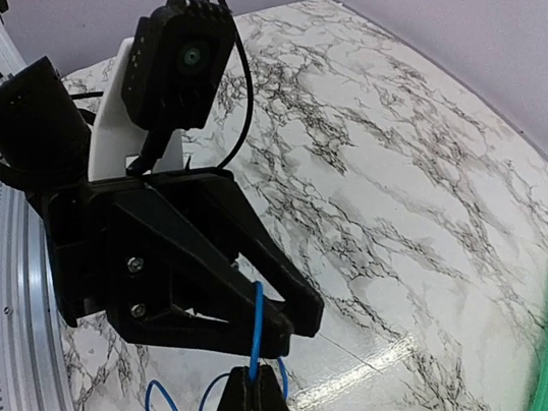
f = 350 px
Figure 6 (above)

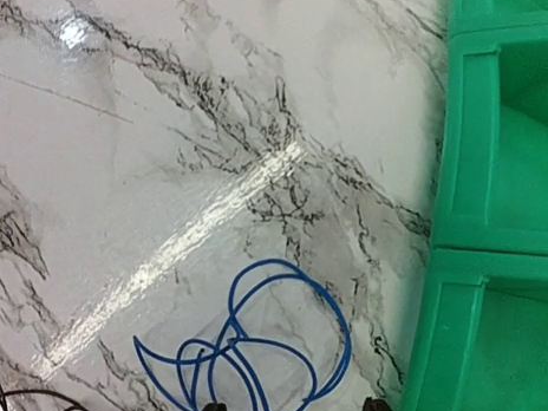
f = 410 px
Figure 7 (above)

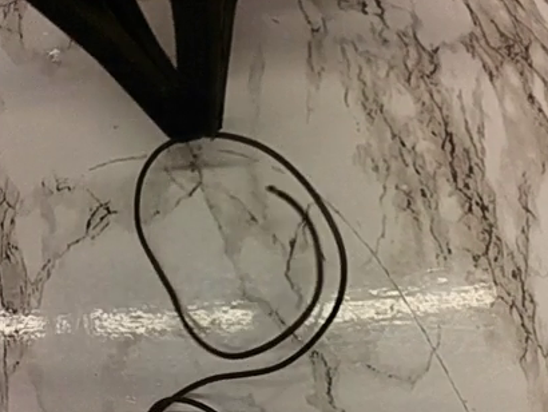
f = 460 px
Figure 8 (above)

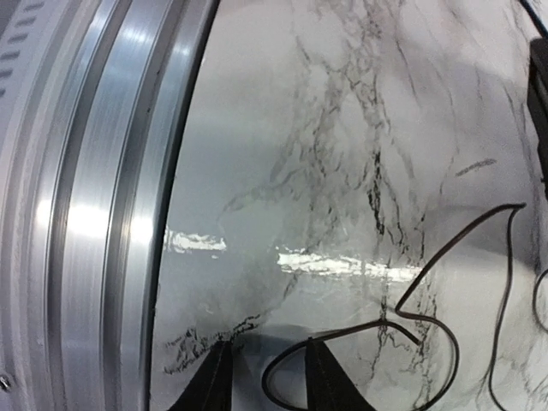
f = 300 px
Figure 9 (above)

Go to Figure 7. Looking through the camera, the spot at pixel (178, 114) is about 20 cm away.
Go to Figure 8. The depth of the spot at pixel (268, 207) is 16 cm.
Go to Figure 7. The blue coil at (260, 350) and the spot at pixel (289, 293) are 3 cm apart.
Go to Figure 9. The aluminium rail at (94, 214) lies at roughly 10 cm from the camera.
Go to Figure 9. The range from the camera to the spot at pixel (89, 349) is 9 cm.
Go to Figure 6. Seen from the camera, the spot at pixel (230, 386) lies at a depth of 8 cm.
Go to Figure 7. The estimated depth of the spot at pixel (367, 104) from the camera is 22 cm.
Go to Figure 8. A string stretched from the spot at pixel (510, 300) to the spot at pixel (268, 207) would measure 9 cm.
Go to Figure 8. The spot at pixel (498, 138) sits 16 cm from the camera.
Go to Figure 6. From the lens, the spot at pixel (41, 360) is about 30 cm away.
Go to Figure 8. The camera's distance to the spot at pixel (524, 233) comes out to 15 cm.
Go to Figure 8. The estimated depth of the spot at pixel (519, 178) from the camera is 16 cm.
